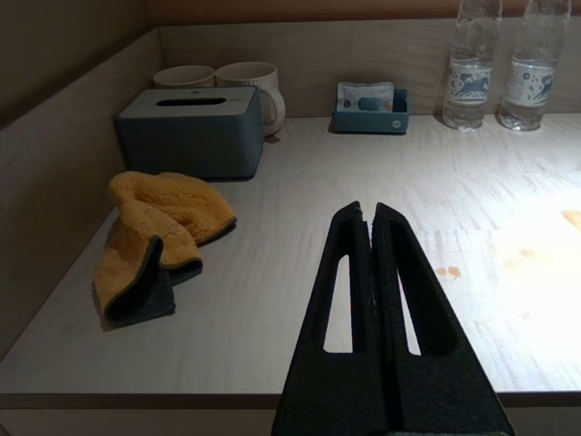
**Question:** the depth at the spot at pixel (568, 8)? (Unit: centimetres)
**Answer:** It's 57.8 cm away.

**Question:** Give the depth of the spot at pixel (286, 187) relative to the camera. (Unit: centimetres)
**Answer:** Roughly 56.8 cm from the viewpoint.

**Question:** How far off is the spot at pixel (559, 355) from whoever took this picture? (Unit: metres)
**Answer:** It's roughly 0.328 m from the lens.

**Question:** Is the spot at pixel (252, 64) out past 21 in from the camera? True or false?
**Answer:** True.

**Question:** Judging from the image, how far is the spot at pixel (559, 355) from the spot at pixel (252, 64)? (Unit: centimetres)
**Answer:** 55.8 cm

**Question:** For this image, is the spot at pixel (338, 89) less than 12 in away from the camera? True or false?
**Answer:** False.

